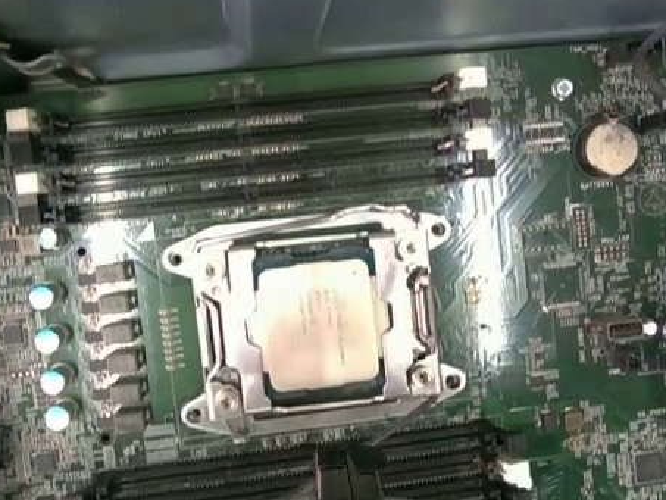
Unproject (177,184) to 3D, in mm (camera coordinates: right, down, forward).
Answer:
(-54, -23, 200)

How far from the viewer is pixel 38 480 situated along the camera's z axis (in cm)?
19.9

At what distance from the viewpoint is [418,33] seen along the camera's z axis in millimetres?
194

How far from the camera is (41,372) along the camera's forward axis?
0.651 feet

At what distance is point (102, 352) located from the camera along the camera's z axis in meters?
0.199

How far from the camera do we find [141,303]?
20.1cm

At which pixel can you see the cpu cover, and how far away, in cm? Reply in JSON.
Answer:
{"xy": [410, 315], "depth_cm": 20.7}

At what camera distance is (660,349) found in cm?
22.6

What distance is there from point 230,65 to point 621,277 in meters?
0.163

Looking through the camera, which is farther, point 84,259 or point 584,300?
point 584,300

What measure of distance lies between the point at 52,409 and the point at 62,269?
47 mm

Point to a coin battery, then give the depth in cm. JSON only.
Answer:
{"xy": [606, 147], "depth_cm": 21.3}

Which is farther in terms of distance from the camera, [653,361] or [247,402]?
[653,361]

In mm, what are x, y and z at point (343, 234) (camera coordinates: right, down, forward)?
(3, -5, 206)

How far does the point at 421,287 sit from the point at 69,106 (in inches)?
5.38

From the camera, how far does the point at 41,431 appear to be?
0.199 m

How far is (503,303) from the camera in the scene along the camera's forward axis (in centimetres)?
21.7

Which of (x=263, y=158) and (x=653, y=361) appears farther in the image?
(x=653, y=361)

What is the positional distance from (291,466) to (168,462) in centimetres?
4.4
